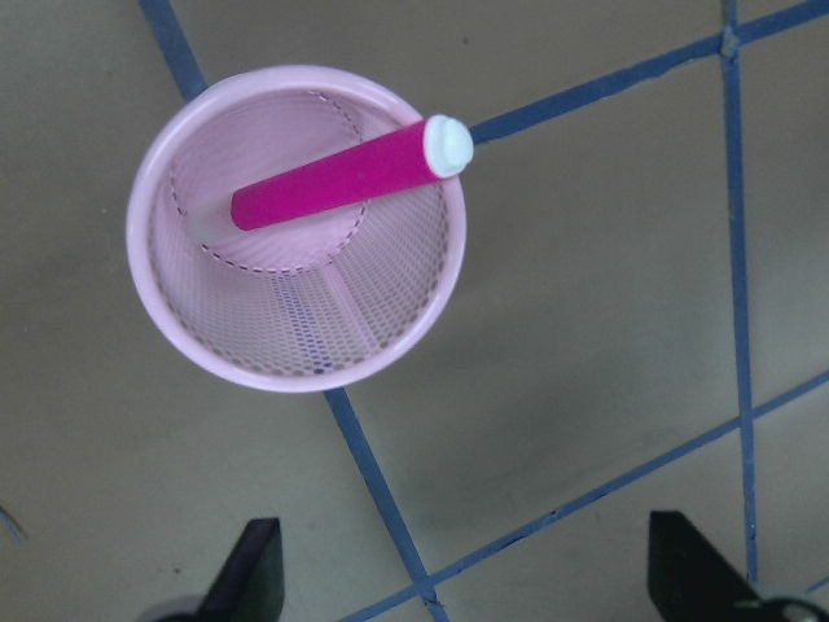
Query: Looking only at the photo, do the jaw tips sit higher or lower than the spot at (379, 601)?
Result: The jaw tips are higher in the photo.
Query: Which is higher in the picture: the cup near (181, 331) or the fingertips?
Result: In the picture, the cup near (181, 331) appears higher than the fingertips.
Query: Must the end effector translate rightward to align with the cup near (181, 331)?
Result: No.
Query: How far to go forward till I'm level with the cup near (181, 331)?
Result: The cup near (181, 331): 6 mm.
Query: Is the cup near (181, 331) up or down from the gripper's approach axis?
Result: It's up in the gripper's frame.
